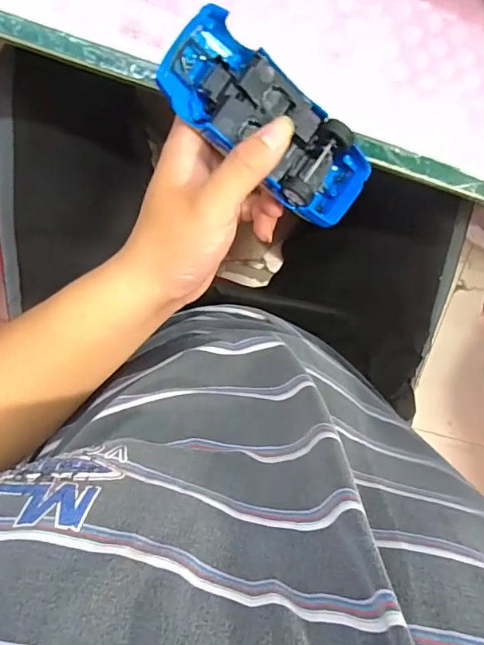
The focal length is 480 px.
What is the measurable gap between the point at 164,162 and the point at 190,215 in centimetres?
4.2

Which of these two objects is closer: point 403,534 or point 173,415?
point 403,534

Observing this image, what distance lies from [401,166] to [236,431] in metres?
0.229

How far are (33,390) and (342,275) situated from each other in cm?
32.0

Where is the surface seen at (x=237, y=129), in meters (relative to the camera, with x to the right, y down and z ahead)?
(-0.003, -0.107, 0.265)

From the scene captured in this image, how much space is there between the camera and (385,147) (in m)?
0.353

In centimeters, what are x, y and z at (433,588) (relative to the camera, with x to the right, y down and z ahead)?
(8.0, 11.1, 19.9)

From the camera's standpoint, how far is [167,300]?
29.4 centimetres

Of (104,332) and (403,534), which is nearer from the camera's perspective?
(403,534)

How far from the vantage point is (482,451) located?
4.154 ft

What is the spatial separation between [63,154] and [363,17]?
12.69 inches

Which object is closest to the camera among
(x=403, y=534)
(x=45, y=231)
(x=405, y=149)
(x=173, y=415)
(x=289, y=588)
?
(x=289, y=588)

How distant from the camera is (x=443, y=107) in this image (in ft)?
1.146

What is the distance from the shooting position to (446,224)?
54.1 centimetres

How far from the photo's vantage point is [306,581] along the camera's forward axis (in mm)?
202

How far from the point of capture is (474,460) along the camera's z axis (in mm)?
1273

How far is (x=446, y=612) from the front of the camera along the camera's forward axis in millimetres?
189

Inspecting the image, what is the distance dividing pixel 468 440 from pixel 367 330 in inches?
37.84

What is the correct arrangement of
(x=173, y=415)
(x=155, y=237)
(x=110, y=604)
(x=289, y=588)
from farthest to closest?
1. (x=173, y=415)
2. (x=155, y=237)
3. (x=289, y=588)
4. (x=110, y=604)

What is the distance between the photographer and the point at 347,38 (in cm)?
33.0

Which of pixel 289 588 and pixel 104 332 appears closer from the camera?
pixel 289 588

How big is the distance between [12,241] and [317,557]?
0.427 meters

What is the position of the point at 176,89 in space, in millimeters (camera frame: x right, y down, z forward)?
(-36, -130, 267)
